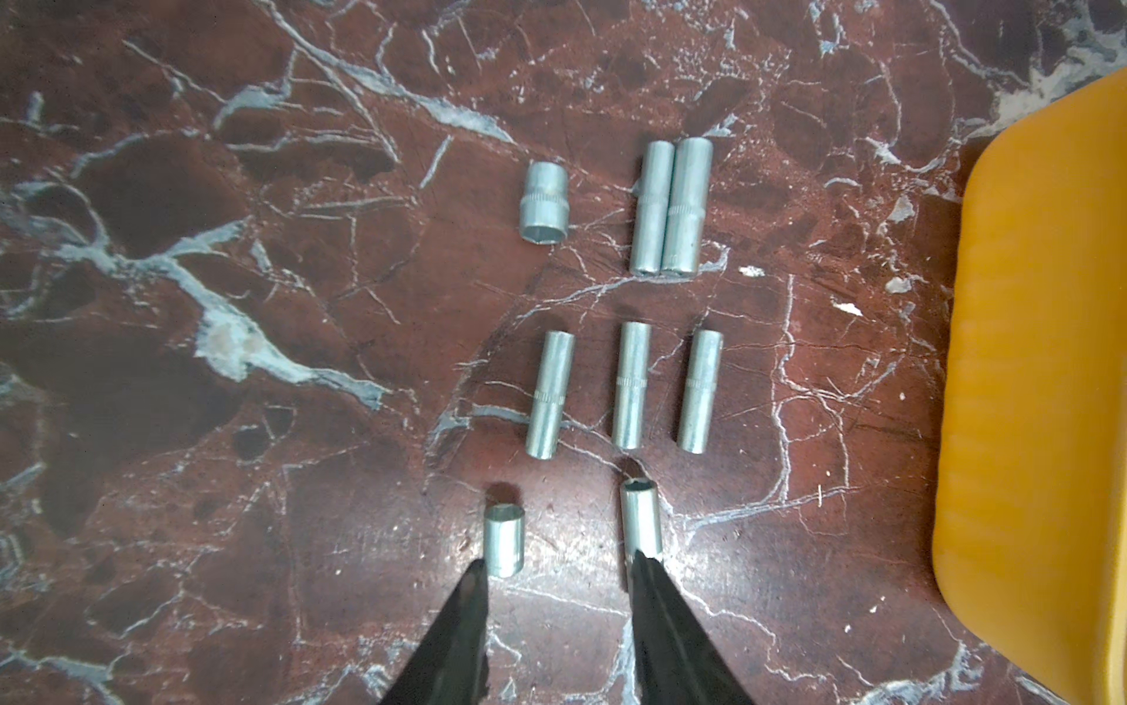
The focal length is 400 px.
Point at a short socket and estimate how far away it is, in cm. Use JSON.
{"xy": [546, 182], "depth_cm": 13.9}
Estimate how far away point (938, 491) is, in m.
0.18
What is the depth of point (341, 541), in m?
0.15
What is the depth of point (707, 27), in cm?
16.3
